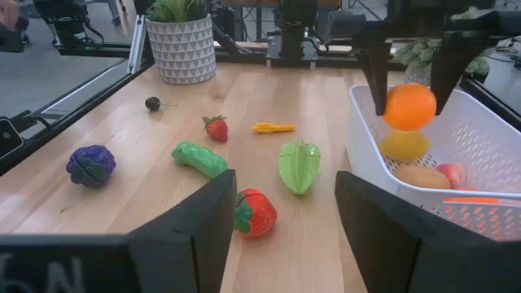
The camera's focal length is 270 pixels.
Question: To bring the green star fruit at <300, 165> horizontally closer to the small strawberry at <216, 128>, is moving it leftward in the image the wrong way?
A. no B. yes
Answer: A

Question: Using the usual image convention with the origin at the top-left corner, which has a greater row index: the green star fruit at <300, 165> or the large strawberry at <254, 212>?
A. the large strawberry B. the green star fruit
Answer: A

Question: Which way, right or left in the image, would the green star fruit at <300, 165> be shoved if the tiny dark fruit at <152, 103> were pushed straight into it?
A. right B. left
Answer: A

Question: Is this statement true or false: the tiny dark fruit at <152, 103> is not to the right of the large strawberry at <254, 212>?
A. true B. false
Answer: A

